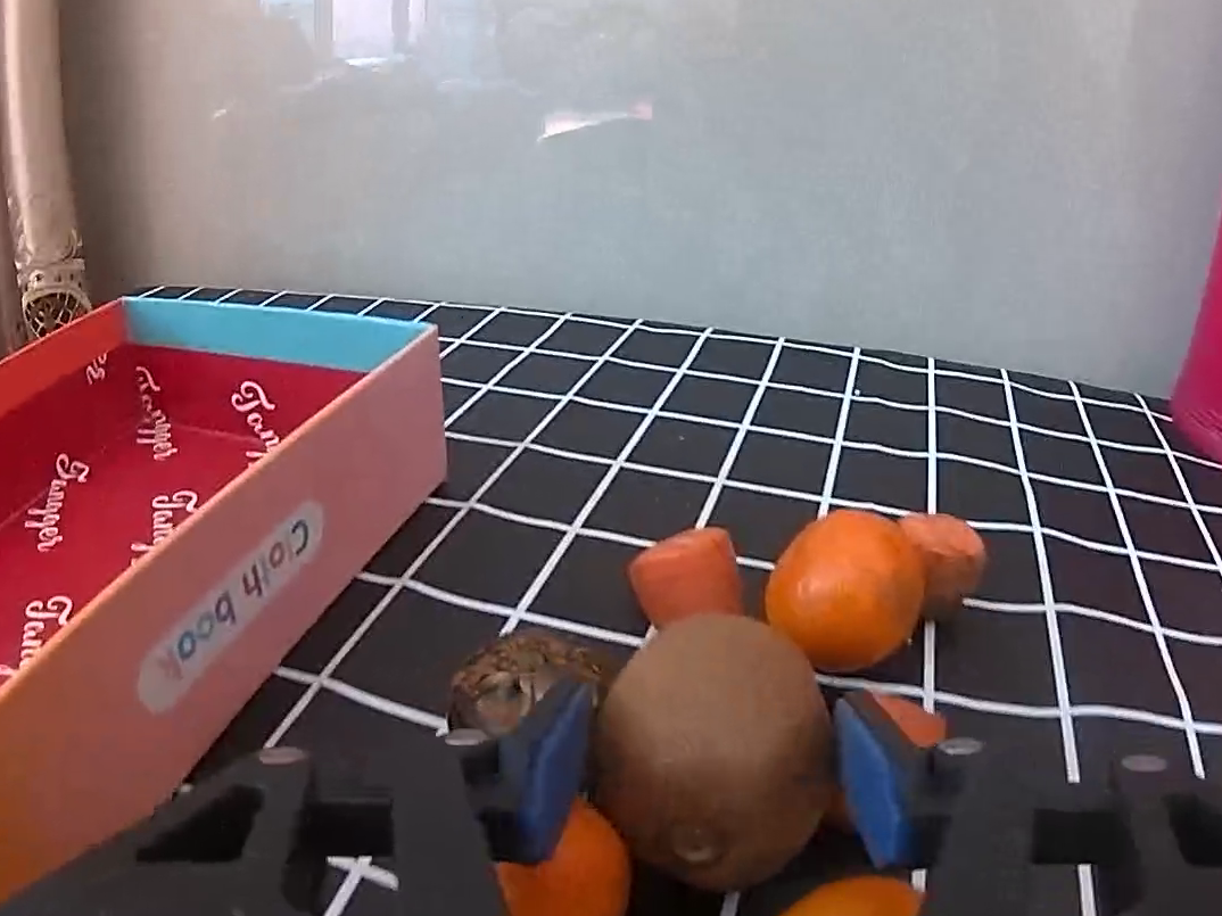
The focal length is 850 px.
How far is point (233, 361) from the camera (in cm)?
27.9
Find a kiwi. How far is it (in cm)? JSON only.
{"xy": [713, 729], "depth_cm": 12.3}
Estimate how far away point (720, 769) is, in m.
0.120
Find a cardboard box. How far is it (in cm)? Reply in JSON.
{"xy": [139, 503], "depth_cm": 25.0}
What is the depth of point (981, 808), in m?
0.078
